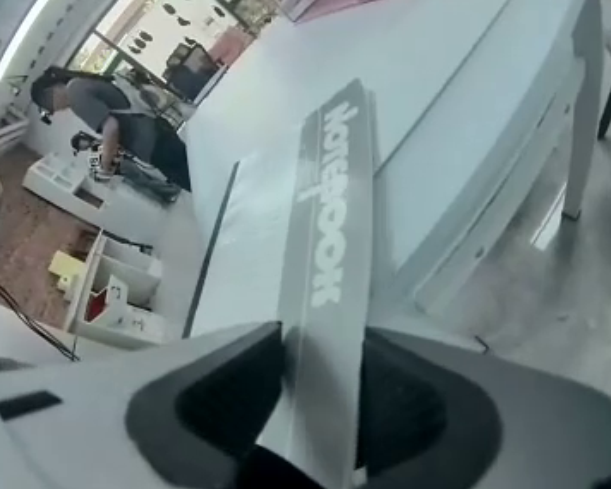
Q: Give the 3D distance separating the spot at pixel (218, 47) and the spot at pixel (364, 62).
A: 12.6 ft
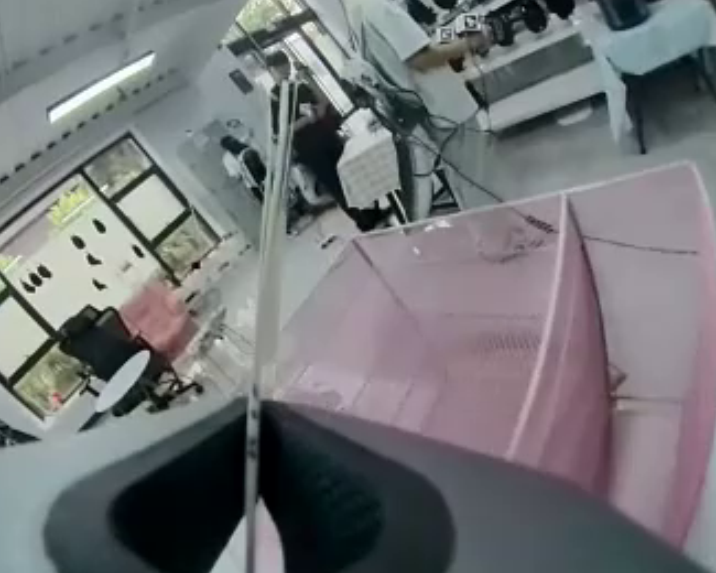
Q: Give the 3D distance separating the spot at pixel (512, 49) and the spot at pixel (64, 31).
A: 10.9 ft
